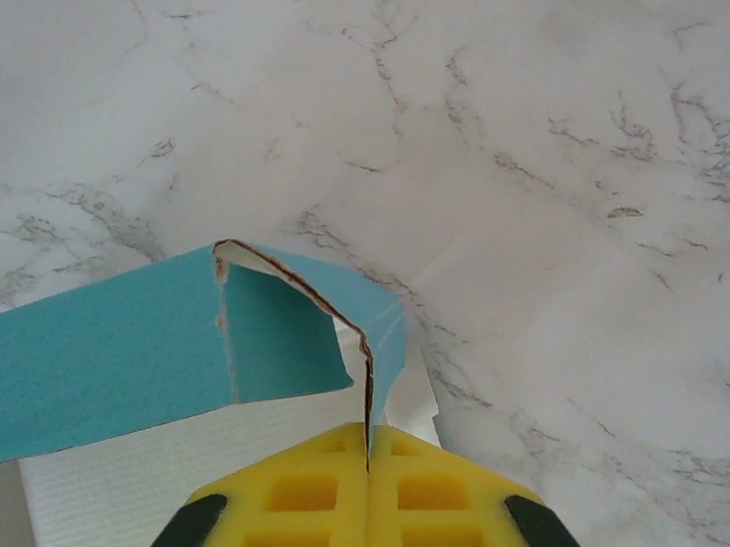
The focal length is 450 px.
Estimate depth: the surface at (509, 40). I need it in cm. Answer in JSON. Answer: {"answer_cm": 21.2}
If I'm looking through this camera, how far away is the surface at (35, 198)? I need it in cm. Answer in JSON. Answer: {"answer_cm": 23.6}
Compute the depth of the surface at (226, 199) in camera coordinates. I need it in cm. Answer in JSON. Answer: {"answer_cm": 22.3}
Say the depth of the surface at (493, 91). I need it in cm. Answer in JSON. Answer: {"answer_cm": 21.1}
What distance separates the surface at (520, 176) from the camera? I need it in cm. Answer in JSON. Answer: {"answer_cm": 20.7}
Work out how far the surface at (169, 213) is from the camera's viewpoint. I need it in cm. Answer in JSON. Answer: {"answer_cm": 22.6}
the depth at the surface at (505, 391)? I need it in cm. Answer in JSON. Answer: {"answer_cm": 20.2}
